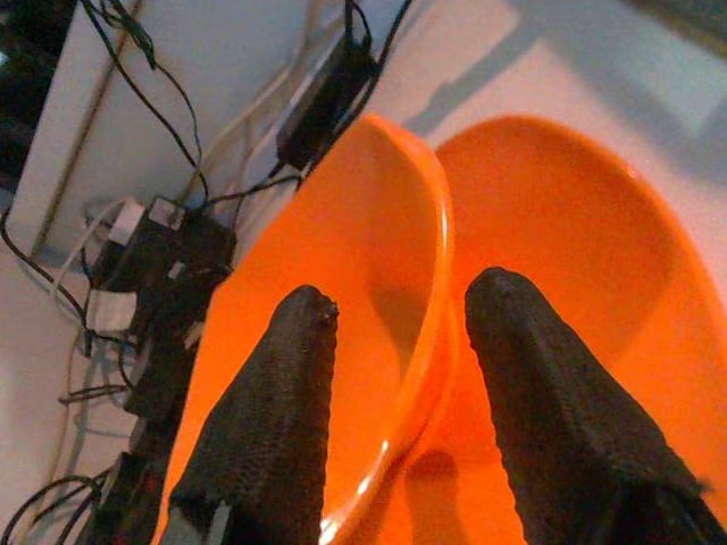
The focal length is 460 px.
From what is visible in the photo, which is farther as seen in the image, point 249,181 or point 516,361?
point 249,181

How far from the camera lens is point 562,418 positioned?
62 millimetres

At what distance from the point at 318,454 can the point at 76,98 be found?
51.4 centimetres

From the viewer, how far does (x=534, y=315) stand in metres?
0.079

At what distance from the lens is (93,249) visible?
56.8 cm

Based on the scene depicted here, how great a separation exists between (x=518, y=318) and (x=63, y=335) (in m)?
0.644

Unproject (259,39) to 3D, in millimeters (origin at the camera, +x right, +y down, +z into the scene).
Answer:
(-103, -227, 433)

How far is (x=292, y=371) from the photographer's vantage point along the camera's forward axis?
7.1 centimetres

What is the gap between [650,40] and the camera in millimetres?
182

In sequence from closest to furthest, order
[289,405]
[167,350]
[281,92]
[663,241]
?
1. [289,405]
2. [663,241]
3. [167,350]
4. [281,92]

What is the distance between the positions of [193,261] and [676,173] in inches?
18.26

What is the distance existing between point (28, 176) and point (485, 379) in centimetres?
60.6

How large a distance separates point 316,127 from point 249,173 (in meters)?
0.126

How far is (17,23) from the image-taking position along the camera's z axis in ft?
1.539

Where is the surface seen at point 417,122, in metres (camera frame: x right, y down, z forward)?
(0.035, -0.107, 0.317)

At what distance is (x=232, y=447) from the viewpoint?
60 millimetres

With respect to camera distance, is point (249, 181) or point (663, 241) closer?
point (663, 241)

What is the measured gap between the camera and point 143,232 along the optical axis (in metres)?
0.493

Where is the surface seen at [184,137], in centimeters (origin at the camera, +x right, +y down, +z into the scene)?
(-20.3, -15.4, 50.5)

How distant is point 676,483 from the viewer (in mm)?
55

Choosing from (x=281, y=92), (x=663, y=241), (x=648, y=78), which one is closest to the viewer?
(x=663, y=241)

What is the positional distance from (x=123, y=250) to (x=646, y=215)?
0.509m
